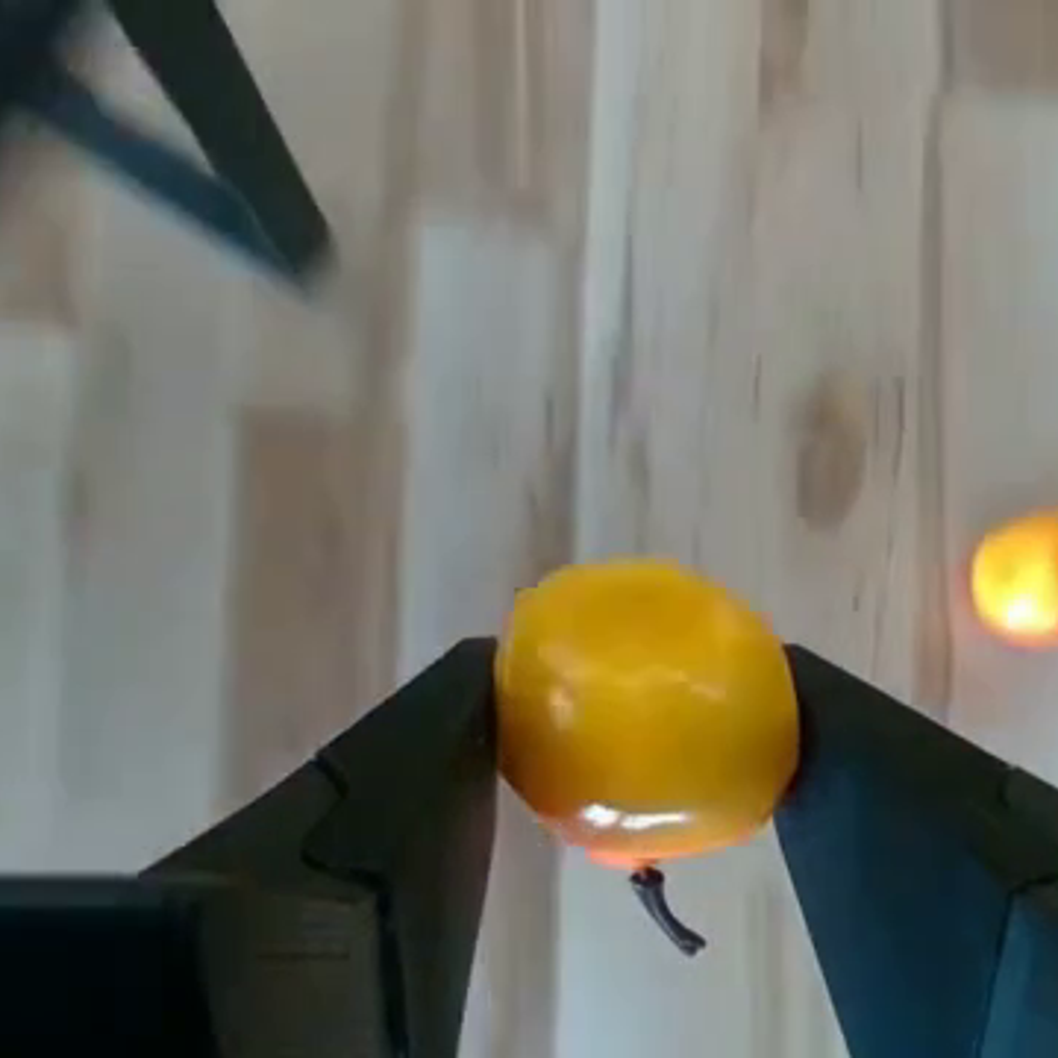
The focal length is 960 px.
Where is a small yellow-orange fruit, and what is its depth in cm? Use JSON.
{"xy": [645, 706], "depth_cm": 8.9}
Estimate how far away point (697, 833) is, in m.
0.093
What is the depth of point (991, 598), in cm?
23.1
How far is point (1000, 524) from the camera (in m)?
0.247
